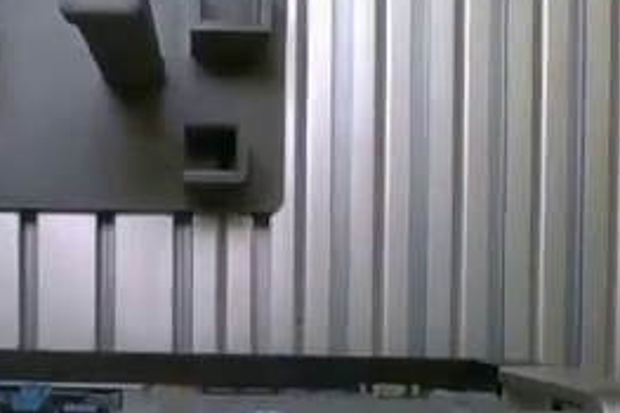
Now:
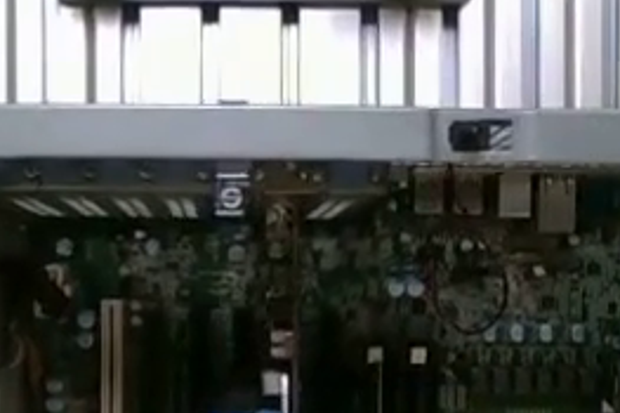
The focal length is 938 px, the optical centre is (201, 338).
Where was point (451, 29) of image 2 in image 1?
[263, 233]
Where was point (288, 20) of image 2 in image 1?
[105, 223]
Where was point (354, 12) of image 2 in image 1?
[167, 219]
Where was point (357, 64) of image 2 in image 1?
[171, 266]
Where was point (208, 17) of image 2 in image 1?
[27, 221]
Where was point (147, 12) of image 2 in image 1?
out of view
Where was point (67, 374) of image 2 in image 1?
out of view
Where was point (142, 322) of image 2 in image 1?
out of view
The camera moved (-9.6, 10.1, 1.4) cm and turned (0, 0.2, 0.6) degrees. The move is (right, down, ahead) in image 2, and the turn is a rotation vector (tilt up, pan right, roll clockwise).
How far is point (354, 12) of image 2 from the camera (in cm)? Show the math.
In image 1: (167, 219)
Lens distortion: small
With the camera's turn undone = (167, 219) rotated by (0, -0.2, -0.6) degrees = (162, 219)
Parallax in y = 219 - 12 = 207 px
Pixels from centre = 219 - 338 = -119 px
Depth = (focal length · move down - pixels from centre · move ahead) / parallax = (938 · 10.1 - (-119) · 1.4) / 207 = (9473.8 - (-166.6)) / 207 = 9640.4 / 207 = 46.6 cm
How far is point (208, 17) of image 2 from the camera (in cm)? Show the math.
In image 1: (27, 221)
Lens distortion: small
With the camera's turn undone = (27, 221) rotated by (0, -0.2, -0.6) degrees = (22, 223)
Parallax in y = 223 - 17 = 206 px
Pixels from centre = 223 - 338 = -115 px
Depth = (focal length · move down - pixels from centre · move ahead) / parallax = (938 · 10.1 - (-115) · 1.4) / 206 = (9473.8 - (-161)) / 206 = 9634.8 / 206 = 46.8 cm
